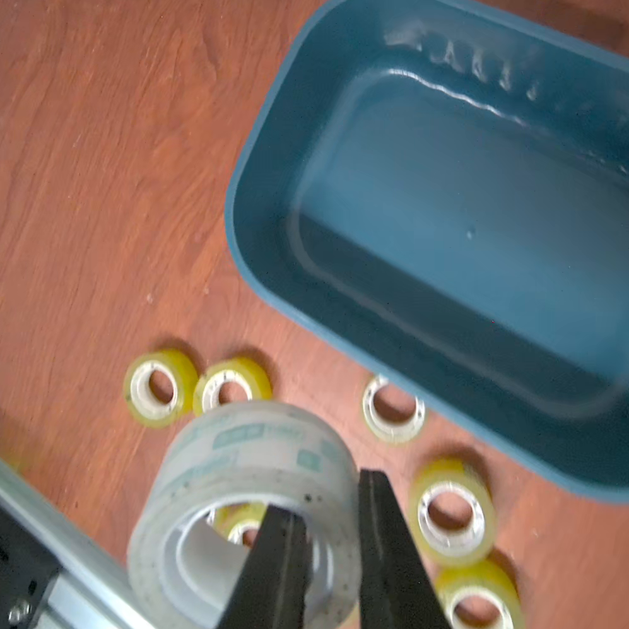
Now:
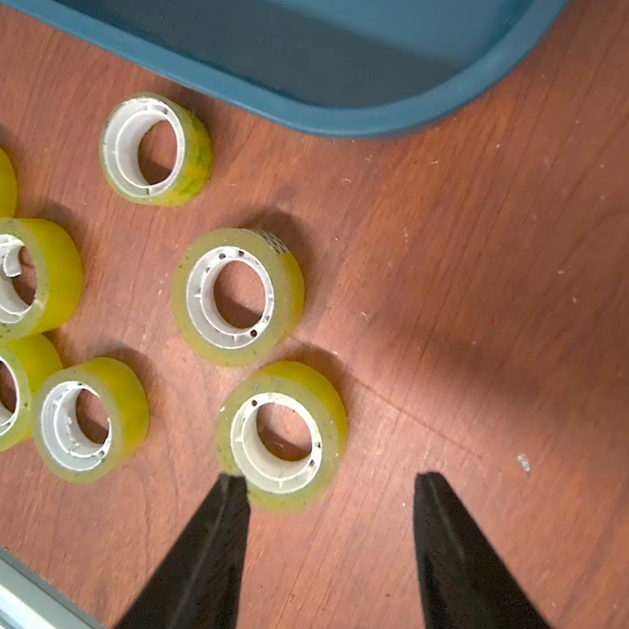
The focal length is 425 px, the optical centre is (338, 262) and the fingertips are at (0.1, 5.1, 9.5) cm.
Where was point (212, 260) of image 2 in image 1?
[435, 488]
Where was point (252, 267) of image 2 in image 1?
[461, 495]
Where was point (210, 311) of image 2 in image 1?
[429, 519]
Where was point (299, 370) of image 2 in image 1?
[489, 568]
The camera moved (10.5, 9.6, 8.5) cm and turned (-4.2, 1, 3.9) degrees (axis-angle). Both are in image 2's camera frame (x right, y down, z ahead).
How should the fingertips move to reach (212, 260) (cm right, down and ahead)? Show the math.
Same point in image 1: (435, 488)
Lens distortion: small
Corrected for the turn = (435, 488) rotated by (4.2, -1, -3.9) degrees = (438, 442)
Parallax in x = 438 − 212 = 226 px
Pixels from centre = 438 − 338 = 100 px
Depth = (focal length × move right − pixels from centre × move ahead) ÷ parallax = (425 × 10.5 − 100 × 8.5) ÷ 226 = (4462.5 − 850) ÷ 226 = 3612.5 ÷ 226 = 16.0 cm
Right of the camera = (x − centre x) × depth ÷ focal length = (212 − 338) × 16.0 ÷ 425 = -4.7 cm
Down from the camera = (y − centre y) × depth ÷ focal length = (260 − 262) × 16.0 ÷ 425 = -0.1 cm
Offset = (right, down, depth) − fingertips = (-4.7, -0.1, 16.0) − (0.1, 5.1, 9.5) = (-4.8, -5.2, 6.5) cm
Would closing now pinch that exact spot? no
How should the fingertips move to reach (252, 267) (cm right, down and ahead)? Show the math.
Same point in image 1: (461, 495)
Lens distortion: small
Corrected for the turn = (461, 495) rotated by (4.2, -1, -3.9) degrees = (463, 447)
Parallax in x = 463 − 252 = 211 px
Pixels from centre = 463 − 338 = 125 px
Depth = (focal length × move right − pixels from centre × move ahead) ÷ parallax = (425 × 10.5 − 125 × 8.5) ÷ 211 = (4462.5 − 1062.5) ÷ 211 = 3400 ÷ 211 = 16.1 cm
Right of the camera = (x − centre x) × depth ÷ focal length = (252 − 338) × 16.1 ÷ 425 = -3.3 cm
Down from the camera = (y − centre y) × depth ÷ focal length = (267 − 262) × 16.1 ÷ 425 = 0.2 cm
Offset = (right, down, depth) − fingertips = (-3.3, 0.2, 16.1) − (0.1, 5.1, 9.5) = (-3.4, -4.9, 6.6) cm
Would closing now pinch that exact spot? no
